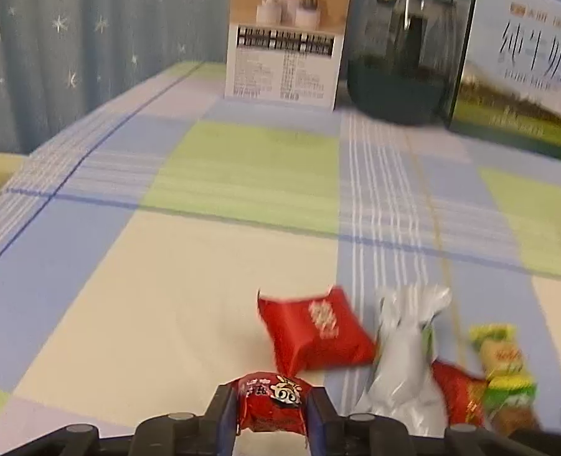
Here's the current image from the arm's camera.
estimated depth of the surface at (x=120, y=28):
0.761 m.
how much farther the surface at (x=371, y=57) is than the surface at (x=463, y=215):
0.142 m.
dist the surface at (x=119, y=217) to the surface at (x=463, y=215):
0.275 m.
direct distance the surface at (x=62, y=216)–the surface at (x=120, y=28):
0.579 m.
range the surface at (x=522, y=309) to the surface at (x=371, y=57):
0.349 m.
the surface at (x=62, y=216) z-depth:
0.322 m.
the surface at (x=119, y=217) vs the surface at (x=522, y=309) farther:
The surface at (x=119, y=217).
